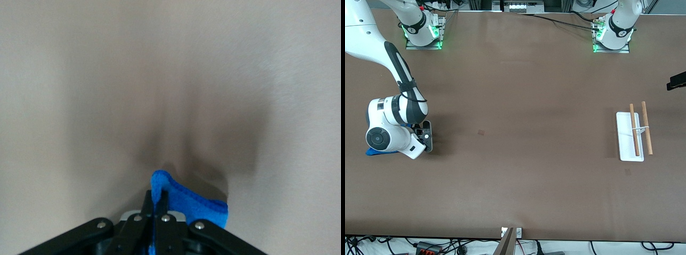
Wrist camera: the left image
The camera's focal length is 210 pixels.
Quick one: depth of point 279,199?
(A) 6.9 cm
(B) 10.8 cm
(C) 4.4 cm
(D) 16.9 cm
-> (D) 16.9 cm
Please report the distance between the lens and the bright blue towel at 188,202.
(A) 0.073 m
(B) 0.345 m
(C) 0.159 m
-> (C) 0.159 m
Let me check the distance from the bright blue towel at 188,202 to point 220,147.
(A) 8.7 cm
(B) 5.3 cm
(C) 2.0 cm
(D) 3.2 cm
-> (B) 5.3 cm
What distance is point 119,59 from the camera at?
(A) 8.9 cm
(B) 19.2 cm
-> (B) 19.2 cm
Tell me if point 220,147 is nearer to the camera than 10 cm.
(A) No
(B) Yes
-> (A) No
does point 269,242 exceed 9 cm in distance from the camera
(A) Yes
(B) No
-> (A) Yes
